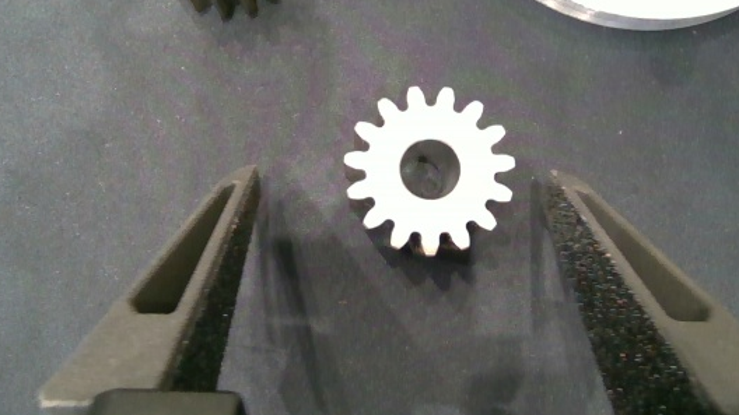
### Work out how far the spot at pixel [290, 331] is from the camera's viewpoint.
0.131 m

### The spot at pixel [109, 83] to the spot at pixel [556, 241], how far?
0.135 m

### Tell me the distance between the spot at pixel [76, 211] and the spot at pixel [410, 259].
0.098 m

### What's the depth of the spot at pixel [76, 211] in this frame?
0.130 m

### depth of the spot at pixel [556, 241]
0.119 m

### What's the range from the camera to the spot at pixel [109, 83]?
0.133 m

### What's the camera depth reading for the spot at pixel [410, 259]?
0.134 m

